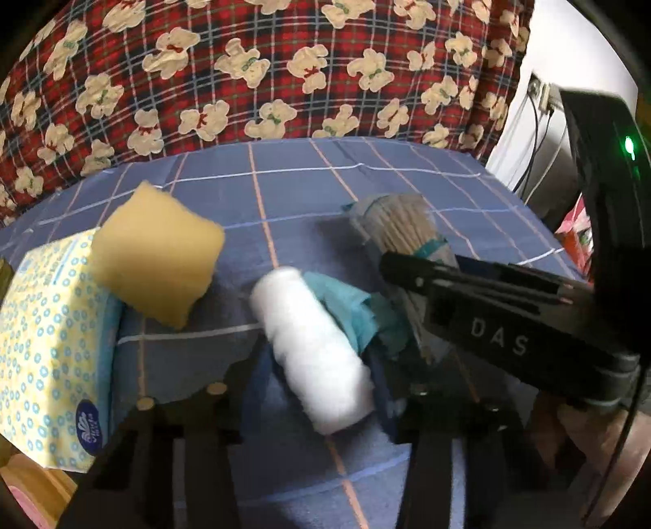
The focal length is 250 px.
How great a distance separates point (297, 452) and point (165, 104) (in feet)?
1.245

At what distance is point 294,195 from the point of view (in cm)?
22.2

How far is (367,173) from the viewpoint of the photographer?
269mm

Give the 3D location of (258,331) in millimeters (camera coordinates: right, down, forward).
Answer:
(-33, 29, 131)

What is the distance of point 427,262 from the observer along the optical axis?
11.6 cm

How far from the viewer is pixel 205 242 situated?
12.1 centimetres

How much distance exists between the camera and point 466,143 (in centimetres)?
39.9

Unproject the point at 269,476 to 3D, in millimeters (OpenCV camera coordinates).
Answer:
(-22, 88, 83)

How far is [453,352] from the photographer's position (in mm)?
134

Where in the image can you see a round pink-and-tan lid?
(29, 492)

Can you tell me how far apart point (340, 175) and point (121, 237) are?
0.226 meters

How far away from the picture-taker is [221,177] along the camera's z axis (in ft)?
0.774

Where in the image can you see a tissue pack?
[49,338]

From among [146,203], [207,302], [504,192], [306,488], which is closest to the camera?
[306,488]

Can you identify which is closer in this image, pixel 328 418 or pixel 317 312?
pixel 328 418

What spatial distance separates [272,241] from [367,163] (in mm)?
188

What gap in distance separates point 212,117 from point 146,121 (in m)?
0.096

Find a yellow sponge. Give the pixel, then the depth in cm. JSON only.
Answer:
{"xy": [157, 254], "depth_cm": 9.9}

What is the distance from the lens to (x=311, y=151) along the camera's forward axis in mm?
296

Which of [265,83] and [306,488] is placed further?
[265,83]
